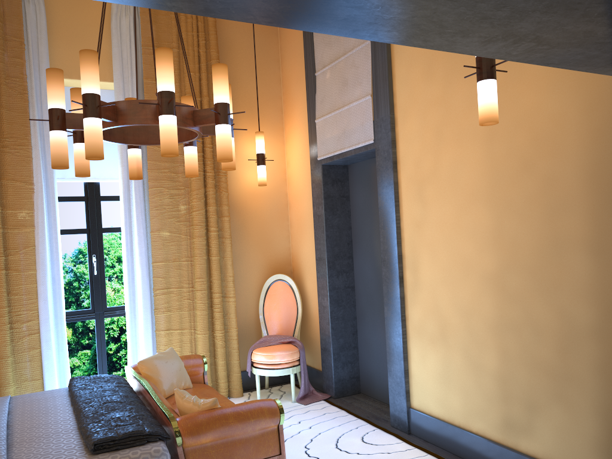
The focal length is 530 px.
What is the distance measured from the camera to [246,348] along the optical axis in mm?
5349

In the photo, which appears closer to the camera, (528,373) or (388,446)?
(528,373)

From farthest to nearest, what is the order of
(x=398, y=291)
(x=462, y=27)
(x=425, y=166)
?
1. (x=398, y=291)
2. (x=425, y=166)
3. (x=462, y=27)

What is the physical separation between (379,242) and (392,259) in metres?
0.64

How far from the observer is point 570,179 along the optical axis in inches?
106

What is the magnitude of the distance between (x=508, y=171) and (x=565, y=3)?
1.64 m

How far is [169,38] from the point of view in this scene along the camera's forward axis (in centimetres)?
490

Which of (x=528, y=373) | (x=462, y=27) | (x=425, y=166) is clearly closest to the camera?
(x=462, y=27)

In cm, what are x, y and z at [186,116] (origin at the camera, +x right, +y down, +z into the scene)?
(-66, -68, 292)

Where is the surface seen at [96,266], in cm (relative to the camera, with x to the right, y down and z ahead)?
(-195, 24, 492)

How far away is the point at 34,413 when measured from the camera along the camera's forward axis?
10.2ft

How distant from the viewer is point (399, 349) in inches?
156

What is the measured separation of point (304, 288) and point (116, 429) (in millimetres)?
2925

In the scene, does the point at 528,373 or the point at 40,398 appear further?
the point at 40,398

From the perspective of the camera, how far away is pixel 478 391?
131 inches

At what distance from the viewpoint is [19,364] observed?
14.1ft

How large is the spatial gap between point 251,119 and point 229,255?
4.70 feet

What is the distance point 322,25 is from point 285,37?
4.19m

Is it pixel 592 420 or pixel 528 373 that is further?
pixel 528 373

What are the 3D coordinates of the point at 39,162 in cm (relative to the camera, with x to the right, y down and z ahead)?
(-220, -65, 438)

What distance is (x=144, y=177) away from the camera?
15.9 ft

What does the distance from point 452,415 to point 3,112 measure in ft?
13.5

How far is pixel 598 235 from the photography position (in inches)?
101
